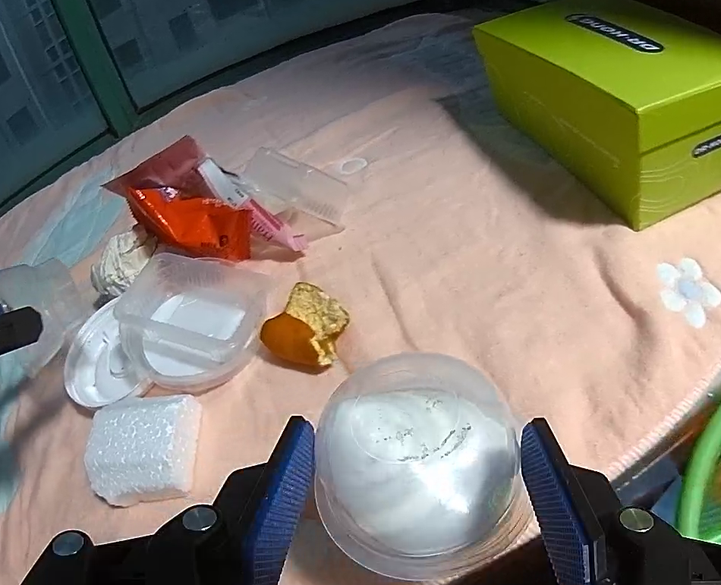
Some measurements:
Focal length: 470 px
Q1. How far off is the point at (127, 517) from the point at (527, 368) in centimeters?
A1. I'd say 22.6 centimeters.

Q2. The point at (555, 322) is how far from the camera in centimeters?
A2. Looks like 22.3 centimeters.

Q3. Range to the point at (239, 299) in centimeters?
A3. I'd say 28.5 centimeters.

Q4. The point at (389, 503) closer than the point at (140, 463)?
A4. Yep

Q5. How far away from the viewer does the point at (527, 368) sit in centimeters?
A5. Approximately 21.0 centimeters.

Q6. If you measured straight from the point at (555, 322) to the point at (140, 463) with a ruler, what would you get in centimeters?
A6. Just about 22.4 centimeters.

